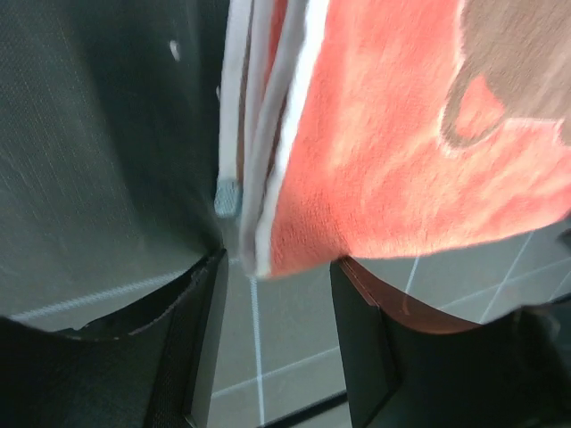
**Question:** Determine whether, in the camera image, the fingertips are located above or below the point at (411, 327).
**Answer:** above

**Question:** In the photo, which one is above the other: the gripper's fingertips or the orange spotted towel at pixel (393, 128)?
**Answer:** the orange spotted towel at pixel (393, 128)

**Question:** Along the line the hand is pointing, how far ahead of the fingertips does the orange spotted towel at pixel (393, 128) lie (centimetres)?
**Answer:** around 2.0 cm

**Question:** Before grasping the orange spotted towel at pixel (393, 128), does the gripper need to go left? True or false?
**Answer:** false

